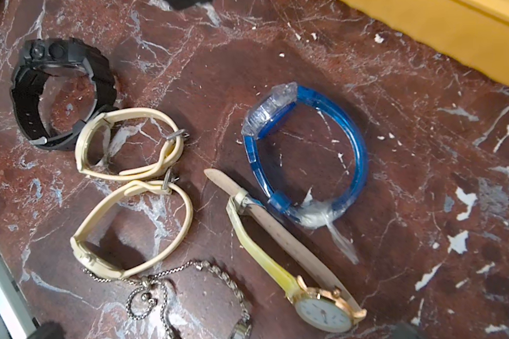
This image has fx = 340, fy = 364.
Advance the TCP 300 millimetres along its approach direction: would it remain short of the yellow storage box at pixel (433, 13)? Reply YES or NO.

NO

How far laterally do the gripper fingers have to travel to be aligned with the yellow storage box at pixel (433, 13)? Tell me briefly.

Something like 112 millimetres to the right.

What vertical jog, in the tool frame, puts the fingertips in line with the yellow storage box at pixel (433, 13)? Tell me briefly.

The yellow storage box at pixel (433, 13) is 65 millimetres up.

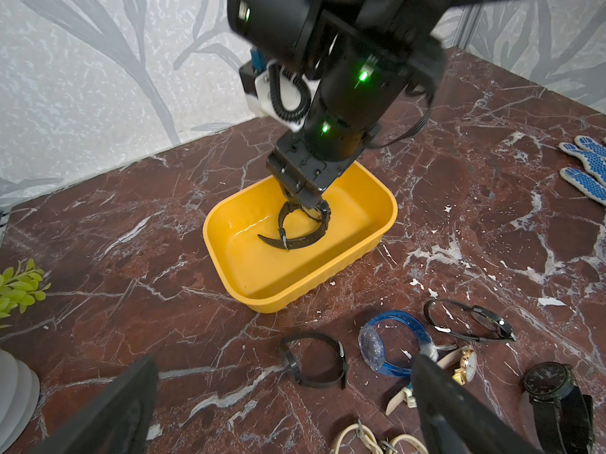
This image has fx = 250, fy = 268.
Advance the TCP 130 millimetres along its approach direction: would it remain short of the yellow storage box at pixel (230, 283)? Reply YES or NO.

YES

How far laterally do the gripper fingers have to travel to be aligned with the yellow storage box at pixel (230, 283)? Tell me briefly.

Something like 66 millimetres to the left.

